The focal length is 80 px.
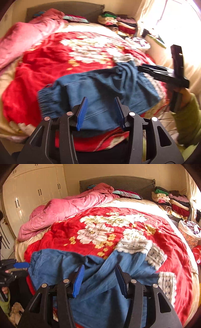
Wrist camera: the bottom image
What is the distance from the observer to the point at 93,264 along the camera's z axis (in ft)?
0.645

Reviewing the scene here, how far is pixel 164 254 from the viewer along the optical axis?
0.607 ft

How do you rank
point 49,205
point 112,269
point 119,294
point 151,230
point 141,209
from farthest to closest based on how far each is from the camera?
point 141,209 → point 49,205 → point 151,230 → point 112,269 → point 119,294

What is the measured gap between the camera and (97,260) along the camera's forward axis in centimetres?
20.2

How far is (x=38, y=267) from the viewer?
206 millimetres

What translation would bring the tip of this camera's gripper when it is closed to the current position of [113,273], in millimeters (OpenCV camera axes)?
(31, 27, 48)

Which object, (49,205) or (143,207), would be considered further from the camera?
(143,207)

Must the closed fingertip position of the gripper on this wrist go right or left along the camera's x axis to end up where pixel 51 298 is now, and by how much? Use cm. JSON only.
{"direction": "left", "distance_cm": 5.2}

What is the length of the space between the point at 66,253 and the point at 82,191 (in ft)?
7.927

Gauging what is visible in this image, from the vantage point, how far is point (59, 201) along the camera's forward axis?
49.1cm

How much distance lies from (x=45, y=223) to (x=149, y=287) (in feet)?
2.183

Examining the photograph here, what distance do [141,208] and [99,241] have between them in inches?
26.72

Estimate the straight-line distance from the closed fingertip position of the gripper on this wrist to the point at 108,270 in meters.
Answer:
0.066

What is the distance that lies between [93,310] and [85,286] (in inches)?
2.45

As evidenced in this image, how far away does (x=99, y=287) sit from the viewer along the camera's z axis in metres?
0.161

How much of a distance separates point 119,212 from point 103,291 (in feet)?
1.764

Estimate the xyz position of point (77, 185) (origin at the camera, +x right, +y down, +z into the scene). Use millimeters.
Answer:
(-767, -2072, 1934)

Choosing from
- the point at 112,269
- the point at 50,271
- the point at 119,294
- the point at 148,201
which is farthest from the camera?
the point at 148,201

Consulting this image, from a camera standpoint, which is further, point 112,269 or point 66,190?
point 66,190

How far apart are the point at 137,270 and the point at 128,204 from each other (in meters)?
0.846

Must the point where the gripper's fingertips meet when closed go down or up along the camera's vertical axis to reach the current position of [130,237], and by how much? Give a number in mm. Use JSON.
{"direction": "up", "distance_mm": 78}

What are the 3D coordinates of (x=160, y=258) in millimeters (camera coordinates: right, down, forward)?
(188, 34, 183)

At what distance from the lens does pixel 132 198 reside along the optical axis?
3.981 feet

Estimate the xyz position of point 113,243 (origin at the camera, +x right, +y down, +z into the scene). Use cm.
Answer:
(5.0, -1.4, 28.6)

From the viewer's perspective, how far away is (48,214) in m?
0.447

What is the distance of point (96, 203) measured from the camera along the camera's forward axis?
81.1 centimetres

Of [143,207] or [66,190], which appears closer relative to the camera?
[143,207]
